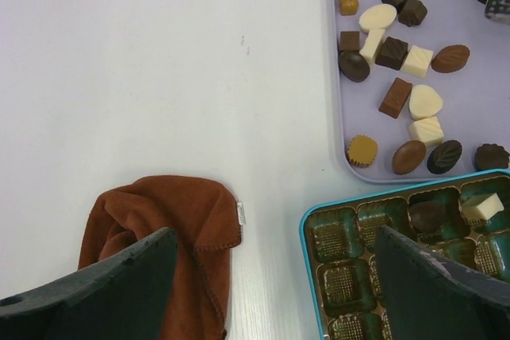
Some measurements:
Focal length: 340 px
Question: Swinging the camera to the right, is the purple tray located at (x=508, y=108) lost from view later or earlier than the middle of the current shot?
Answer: later

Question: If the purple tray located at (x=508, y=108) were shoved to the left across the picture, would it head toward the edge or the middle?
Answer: the middle

